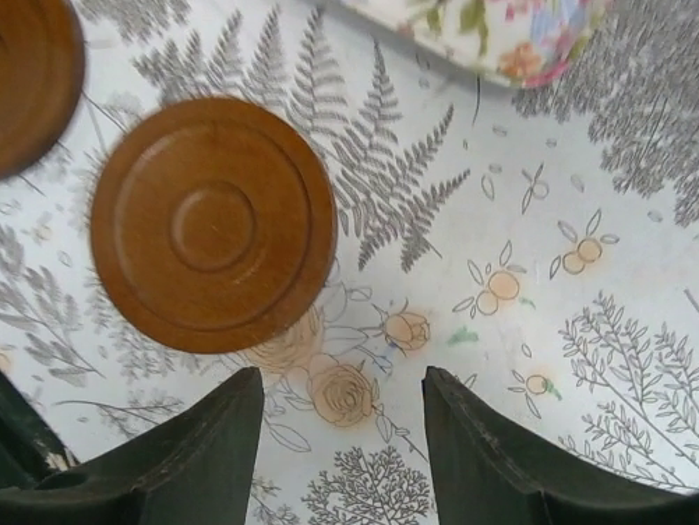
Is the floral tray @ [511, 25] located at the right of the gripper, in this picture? yes
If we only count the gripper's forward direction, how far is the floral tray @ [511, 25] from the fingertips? Around 151mm forward.
